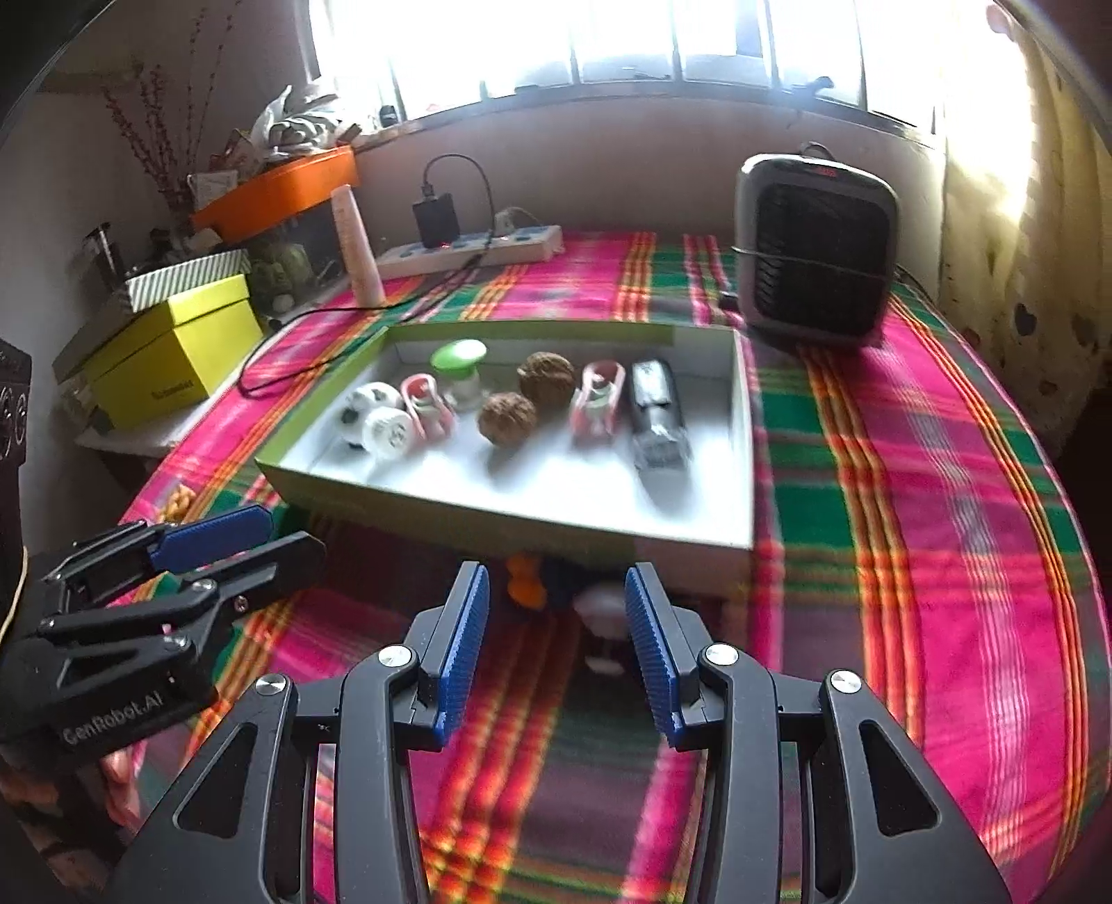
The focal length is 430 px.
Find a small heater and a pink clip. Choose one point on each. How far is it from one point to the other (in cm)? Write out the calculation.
Small heater: at (816, 224), depth ≈ 20.1 cm
Pink clip: at (596, 400), depth ≈ 21.9 cm
Difference across the image ≈ 18.8 cm
Depth difference = 21.9 − 20.1 = 1.8 cm
Total distance = √(difference across the image² + depth difference²) = √(18.8² + 1.8²) = 18.9 cm
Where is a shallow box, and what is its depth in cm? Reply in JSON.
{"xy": [554, 494], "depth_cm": 19.9}
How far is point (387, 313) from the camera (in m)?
0.407
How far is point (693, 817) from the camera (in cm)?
9.6
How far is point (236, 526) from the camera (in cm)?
14.3
